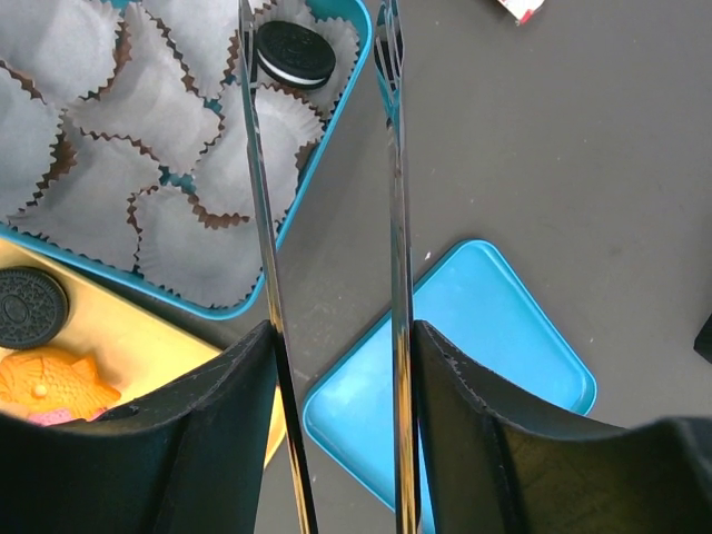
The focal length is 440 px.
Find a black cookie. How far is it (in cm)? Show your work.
Position in the image: (33, 299)
Edge pixels: (34, 269), (34, 347)
Size in the image = 347 - 269 = 78 px
Physical size ≈ 4.3 cm
Depth = focal length · physical size / size in the image = 440 · 4.3 / 78 = 24.3 cm
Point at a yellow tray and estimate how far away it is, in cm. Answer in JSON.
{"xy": [107, 327], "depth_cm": 25.8}
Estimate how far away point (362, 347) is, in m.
0.304
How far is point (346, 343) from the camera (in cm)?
30.4
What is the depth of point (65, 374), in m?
0.240
